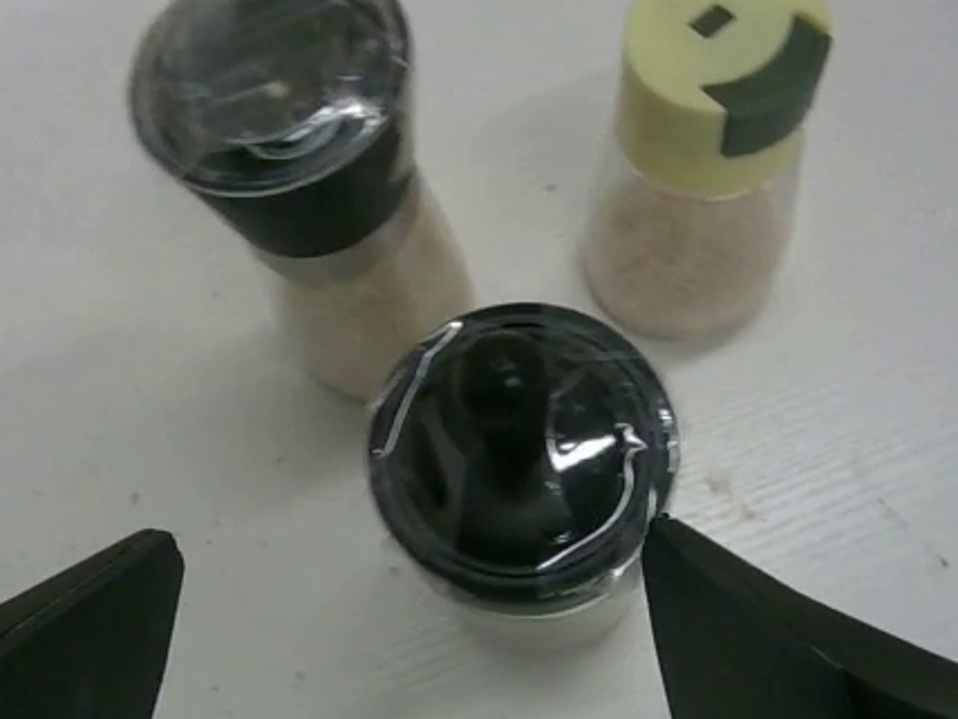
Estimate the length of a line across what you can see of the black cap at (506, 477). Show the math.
Physical size ≈ 6.1 cm
Edges: (448, 581), (596, 320)
Apparent size = sqrt((596 - 448)^2 + (581 - 320)^2) = 300 px
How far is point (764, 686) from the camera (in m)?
0.095
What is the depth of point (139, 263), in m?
0.334
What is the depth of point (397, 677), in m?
0.270
